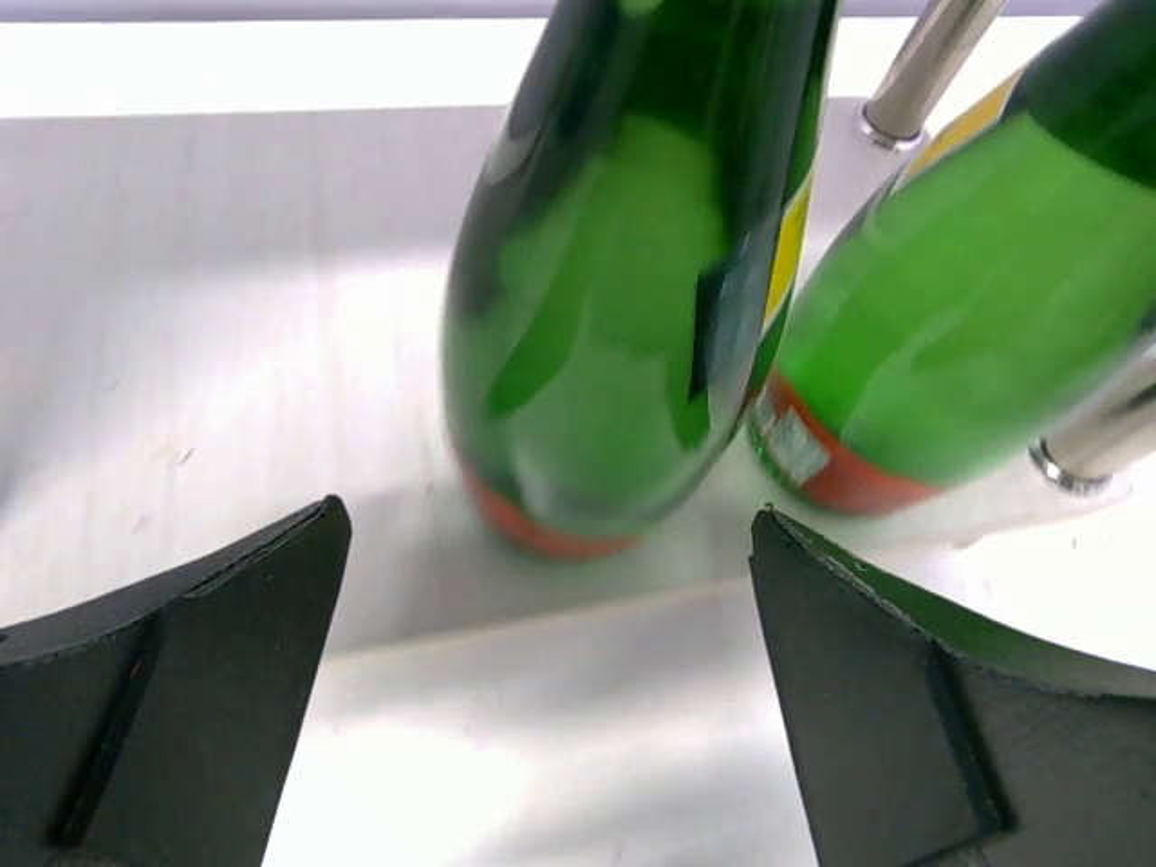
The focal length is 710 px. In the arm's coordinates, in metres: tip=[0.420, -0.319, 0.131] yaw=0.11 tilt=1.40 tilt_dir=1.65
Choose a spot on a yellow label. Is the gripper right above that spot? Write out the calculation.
Yellow label: at (985, 112)
Going straight down, the gripper lands at: (523, 589)
Gap right in the image ≈ 0.074 m
Gap up in the image ≈ 0.064 m
Image right, in the arm's axes = (cos(yaw), sin(yaw)) = (cos(0.11), sin(0.11)) = (0.994, 0.110)
Image up, in the arm's axes = (-sin(yaw), cos(yaw)) = (-0.110, 0.994)
Move = gap right · image right + gap up · image up = 0.074 · (0.994, 0.110) + 0.064 · (-0.110, 0.994) = (0.067, 0.072) m
New position = tip + move = (0.420, -0.319) + (0.067, 0.072) = (0.487, -0.247) m
Distance to move = √(0.067² + 0.072²) = 0.098 m
Lined up (within 0.02 m)? 0.098 ≥ 0.02, so no
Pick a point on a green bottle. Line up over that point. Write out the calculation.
Green bottle: at (985, 289)
Going straight down, the gripper lands at: (523, 589)
Gap right in the image ≈ 0.078 m
Gap up in the image ≈ 0.036 m
Image right, in the arm's axes = (cos(yaw), sin(yaw)) = (cos(0.11), sin(0.11)) = (0.994, 0.110)
Image up, in the arm's axes = (-sin(yaw), cos(yaw)) = (-0.110, 0.994)
Move = gap right · image right + gap up · image up = 0.078 · (0.994, 0.110) + 0.036 · (-0.110, 0.994) = (0.074, 0.044) m
New position = tip + move = (0.420, -0.319) + (0.074, 0.044) = (0.494, -0.275) m
Distance to move = √(0.074² + 0.044²) = 0.086 m
Lined up already (within 0.02 m)? 0.086 ≥ 0.02, so no
